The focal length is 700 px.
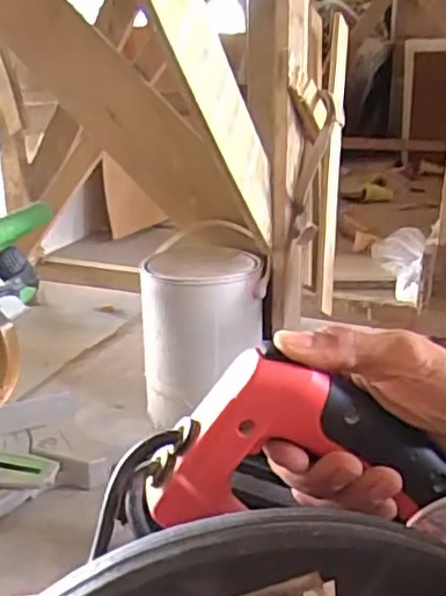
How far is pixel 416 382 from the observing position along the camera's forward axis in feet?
1.123

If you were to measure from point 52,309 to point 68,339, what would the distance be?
0.160 m

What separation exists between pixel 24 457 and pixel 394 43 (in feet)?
7.213

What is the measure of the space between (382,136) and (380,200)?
627mm

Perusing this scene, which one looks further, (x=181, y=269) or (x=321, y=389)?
(x=181, y=269)

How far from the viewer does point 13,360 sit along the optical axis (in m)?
0.793

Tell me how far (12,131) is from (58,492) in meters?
0.741

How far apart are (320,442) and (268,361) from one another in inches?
1.93

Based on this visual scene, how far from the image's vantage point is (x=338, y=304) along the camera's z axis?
3.844 ft

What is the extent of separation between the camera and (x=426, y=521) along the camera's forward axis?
29.1 centimetres

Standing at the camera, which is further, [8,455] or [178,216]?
[178,216]

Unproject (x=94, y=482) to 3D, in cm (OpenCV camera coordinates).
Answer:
(-15.9, 22.8, 86.9)

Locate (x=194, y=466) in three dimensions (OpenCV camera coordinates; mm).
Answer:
(-14, 80, 337)

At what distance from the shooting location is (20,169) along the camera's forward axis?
1.368 metres

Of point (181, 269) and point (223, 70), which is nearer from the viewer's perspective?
point (223, 70)

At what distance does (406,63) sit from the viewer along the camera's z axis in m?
2.647

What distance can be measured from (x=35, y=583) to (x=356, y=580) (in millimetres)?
572

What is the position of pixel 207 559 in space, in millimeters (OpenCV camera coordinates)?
(-5, 92, 248)

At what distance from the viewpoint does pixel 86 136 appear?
1097mm

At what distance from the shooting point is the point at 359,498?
348 millimetres

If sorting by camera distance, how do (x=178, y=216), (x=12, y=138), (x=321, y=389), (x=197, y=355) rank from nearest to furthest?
1. (x=321, y=389)
2. (x=197, y=355)
3. (x=178, y=216)
4. (x=12, y=138)

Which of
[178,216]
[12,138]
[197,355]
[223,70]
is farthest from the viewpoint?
[12,138]

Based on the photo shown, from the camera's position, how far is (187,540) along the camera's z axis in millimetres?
252
